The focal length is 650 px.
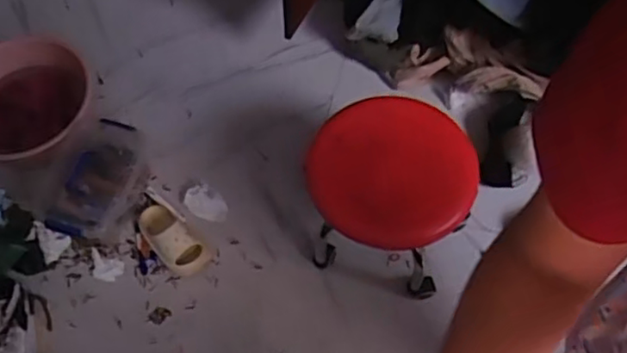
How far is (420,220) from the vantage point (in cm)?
125.8

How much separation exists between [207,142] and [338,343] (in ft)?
2.173

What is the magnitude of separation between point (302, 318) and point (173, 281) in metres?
0.329

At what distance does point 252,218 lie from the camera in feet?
5.274

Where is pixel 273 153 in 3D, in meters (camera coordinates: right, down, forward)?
(-0.104, -0.059, 1.669)

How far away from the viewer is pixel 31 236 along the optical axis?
61.55 inches

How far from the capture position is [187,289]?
155.7 cm

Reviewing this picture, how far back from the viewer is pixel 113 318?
4.979 feet

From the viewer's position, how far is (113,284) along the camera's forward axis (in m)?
1.563

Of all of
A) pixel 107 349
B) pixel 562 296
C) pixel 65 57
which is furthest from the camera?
pixel 65 57

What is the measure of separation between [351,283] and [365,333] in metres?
0.120

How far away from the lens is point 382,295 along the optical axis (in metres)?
1.502

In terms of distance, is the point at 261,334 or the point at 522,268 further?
the point at 261,334

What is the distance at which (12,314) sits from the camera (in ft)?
4.792

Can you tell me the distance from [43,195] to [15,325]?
0.374 metres

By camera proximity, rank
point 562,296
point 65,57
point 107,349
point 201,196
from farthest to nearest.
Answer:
point 65,57 > point 201,196 > point 107,349 > point 562,296

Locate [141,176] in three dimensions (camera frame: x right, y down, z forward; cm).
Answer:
(-44.5, 0.1, 167.4)

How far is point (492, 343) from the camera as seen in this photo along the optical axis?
49.9 cm

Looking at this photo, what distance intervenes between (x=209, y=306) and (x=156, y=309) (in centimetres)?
12.6

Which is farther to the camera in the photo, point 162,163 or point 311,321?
point 162,163

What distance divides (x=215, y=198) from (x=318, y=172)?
0.439m

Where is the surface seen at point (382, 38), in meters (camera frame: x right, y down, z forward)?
(0.189, -0.377, 1.759)
